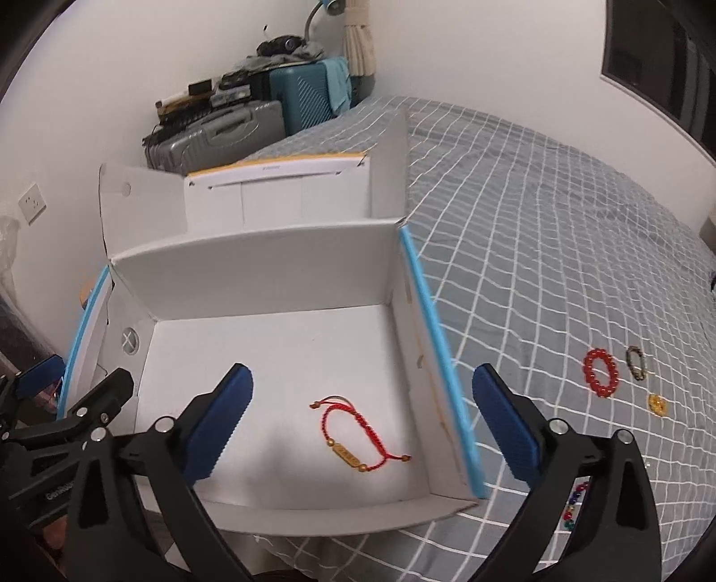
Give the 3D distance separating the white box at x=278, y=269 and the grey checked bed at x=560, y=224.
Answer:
Best guess: 61.3 cm.
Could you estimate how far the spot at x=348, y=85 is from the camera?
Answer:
Estimated at 92.5 cm.
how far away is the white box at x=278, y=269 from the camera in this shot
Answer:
I'd say 27.2 cm.
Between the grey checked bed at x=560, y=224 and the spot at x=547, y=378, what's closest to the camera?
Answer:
That's the spot at x=547, y=378.
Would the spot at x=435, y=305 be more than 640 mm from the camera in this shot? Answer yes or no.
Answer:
No.
